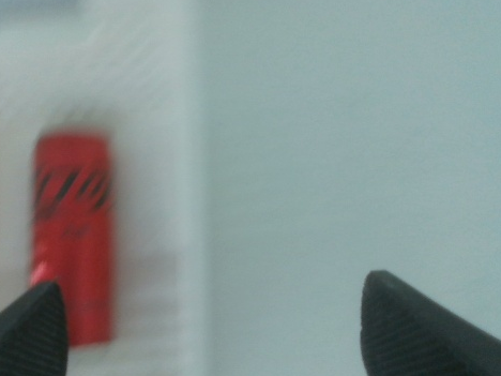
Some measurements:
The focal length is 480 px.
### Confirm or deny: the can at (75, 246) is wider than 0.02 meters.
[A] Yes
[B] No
[A]

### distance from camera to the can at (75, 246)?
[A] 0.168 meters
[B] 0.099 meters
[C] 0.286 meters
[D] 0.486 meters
[C]

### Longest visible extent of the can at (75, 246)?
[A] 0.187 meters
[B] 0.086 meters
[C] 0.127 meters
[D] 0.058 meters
[C]

